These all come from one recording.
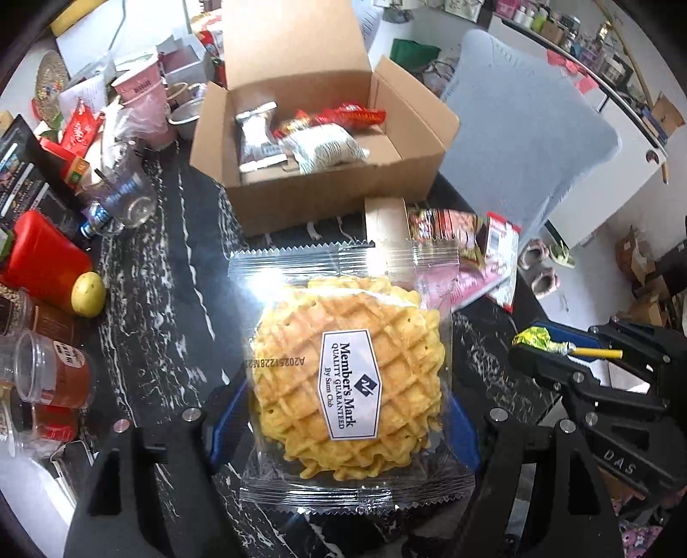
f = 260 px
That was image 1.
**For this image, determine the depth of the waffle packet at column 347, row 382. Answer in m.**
0.092 m

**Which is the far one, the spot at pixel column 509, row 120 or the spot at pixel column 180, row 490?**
the spot at pixel column 509, row 120

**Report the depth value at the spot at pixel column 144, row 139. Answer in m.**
0.290 m

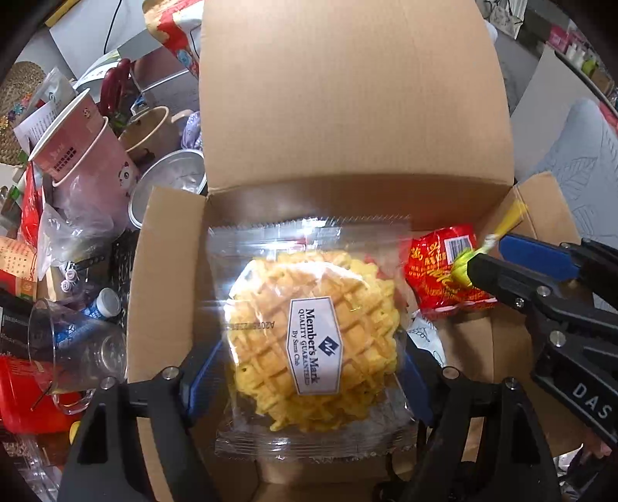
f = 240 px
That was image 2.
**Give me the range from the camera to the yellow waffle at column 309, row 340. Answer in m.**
0.092 m

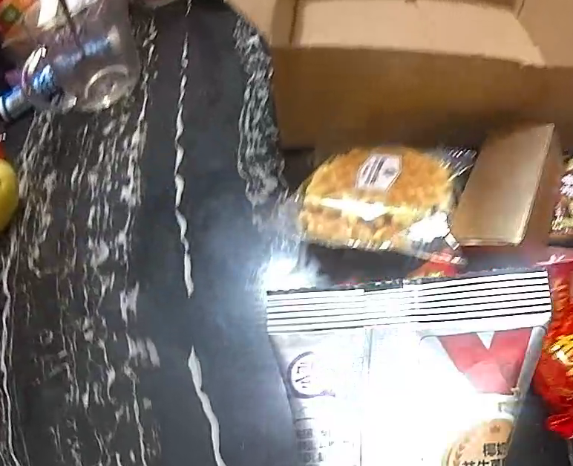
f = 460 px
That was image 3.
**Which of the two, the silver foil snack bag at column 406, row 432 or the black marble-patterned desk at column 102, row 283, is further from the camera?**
the black marble-patterned desk

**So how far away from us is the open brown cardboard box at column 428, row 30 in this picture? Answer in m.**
0.391 m

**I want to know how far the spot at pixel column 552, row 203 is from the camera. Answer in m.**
0.241 m

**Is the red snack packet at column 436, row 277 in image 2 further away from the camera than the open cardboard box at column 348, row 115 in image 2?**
yes

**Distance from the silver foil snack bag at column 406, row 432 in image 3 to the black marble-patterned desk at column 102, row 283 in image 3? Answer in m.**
0.251 m

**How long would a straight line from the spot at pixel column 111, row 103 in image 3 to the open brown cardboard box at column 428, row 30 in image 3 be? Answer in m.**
0.292 m

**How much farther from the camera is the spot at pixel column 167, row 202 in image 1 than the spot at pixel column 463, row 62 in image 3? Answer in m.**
0.069 m

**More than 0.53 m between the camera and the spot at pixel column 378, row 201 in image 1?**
no

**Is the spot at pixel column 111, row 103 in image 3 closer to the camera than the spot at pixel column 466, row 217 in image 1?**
no

